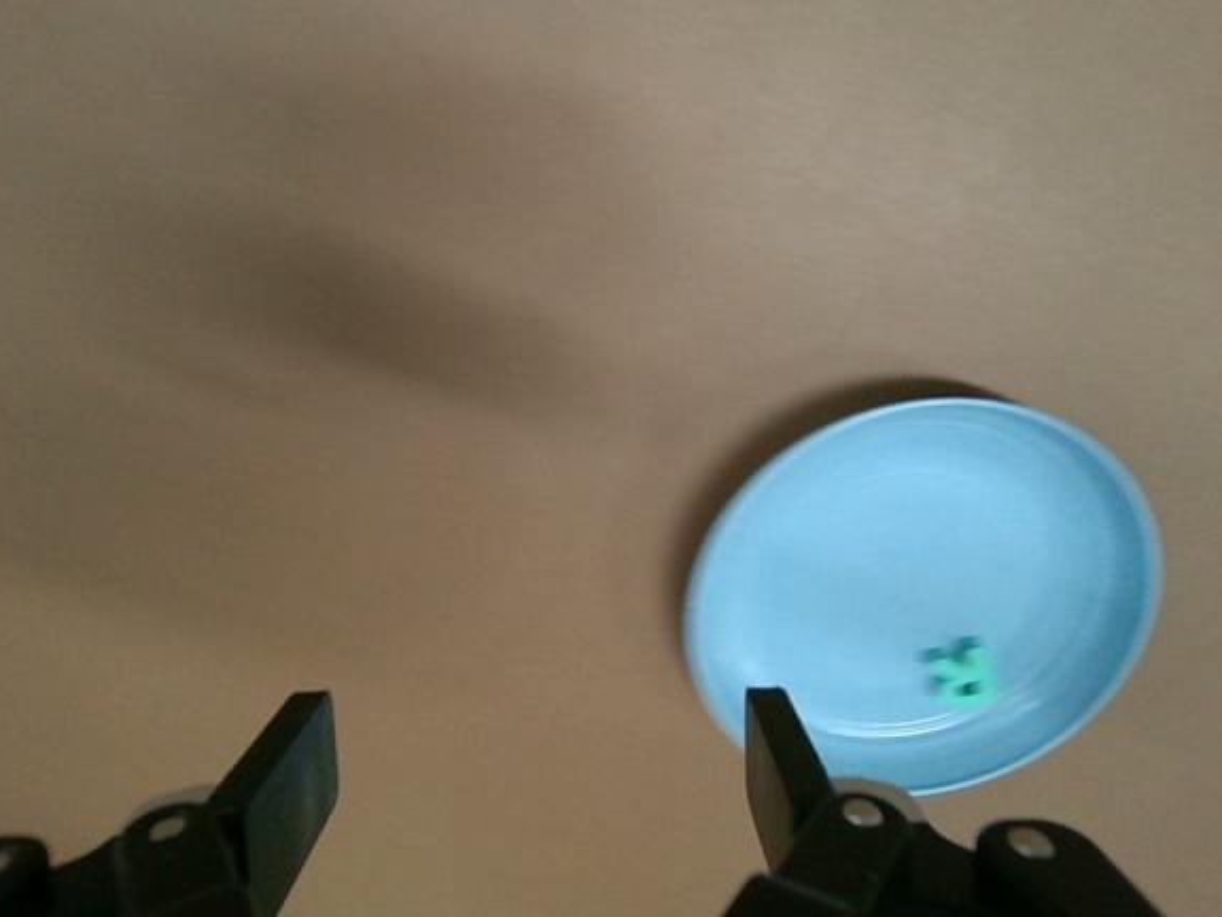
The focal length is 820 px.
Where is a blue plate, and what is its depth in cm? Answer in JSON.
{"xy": [936, 567], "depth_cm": 36.1}
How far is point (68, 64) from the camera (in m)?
0.295
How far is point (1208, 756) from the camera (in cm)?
40.4
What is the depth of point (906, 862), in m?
0.100
